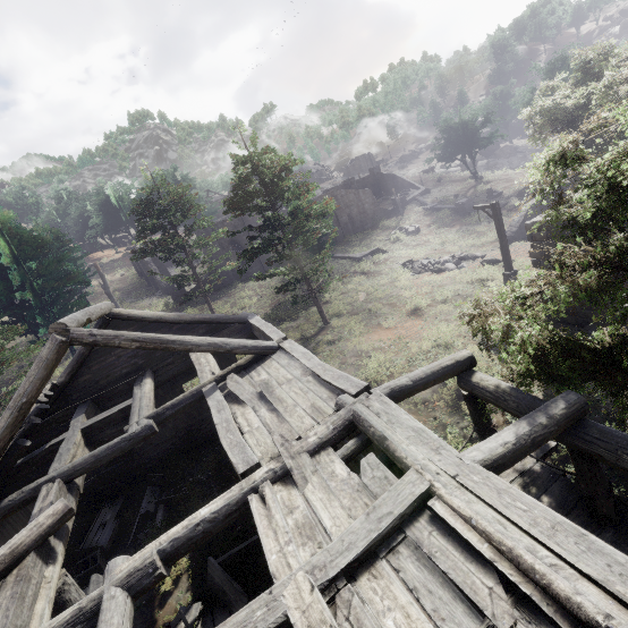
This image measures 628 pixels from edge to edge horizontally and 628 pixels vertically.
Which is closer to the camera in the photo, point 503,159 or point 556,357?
point 556,357

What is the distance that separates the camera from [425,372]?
7199 millimetres

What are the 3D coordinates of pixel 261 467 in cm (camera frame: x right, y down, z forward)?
(-88, 260, 626)

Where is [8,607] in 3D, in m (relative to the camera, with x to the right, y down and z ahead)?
(-4.64, 4.45, 5.77)

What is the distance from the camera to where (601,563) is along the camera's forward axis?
3324mm

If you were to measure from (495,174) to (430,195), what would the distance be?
9304 mm

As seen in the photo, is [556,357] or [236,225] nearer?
[556,357]

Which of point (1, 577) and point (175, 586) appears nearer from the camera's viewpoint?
point (1, 577)

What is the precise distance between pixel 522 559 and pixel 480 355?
1150cm

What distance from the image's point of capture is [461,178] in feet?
170

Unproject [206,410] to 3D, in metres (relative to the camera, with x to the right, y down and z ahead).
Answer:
(-4.41, 3.99, 15.27)

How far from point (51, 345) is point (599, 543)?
33.6 ft

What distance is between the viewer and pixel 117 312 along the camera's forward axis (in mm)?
13258

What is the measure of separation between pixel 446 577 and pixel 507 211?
39.0 m

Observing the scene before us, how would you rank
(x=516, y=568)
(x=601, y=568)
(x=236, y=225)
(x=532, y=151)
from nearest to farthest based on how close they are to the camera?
1. (x=601, y=568)
2. (x=516, y=568)
3. (x=236, y=225)
4. (x=532, y=151)

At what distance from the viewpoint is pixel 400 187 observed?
5187 cm

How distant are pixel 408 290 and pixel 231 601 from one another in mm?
17269

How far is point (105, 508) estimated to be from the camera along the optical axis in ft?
43.6

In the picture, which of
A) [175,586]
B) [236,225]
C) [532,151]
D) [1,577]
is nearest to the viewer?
[1,577]

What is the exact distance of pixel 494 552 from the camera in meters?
3.81

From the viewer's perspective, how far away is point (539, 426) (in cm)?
521

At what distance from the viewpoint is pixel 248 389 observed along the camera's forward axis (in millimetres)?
9051

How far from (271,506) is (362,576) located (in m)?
1.70
